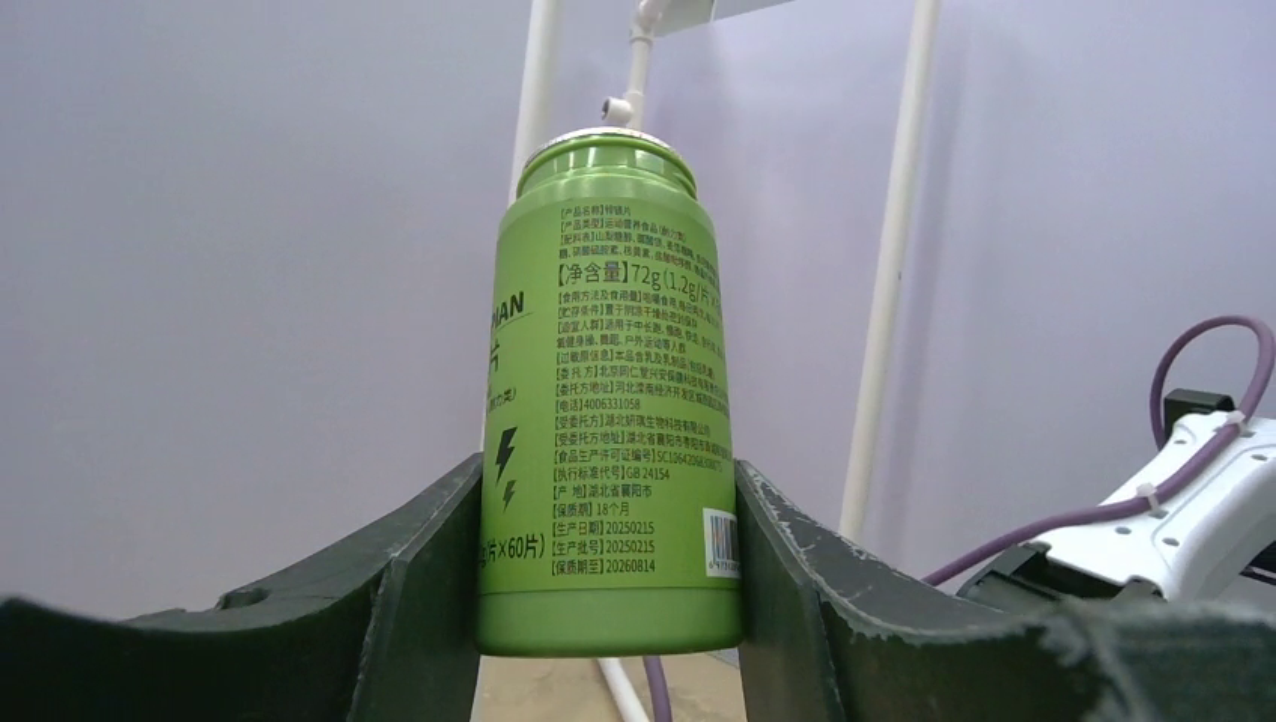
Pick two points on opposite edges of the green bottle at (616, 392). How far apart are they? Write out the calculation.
Real size ≈ 4.5 cm
Edge pixels: (488, 392), (726, 392)
Apparent size = 726 − 488 = 238 px
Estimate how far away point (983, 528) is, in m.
0.759
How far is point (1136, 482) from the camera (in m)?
0.349
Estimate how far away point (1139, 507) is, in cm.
32.6
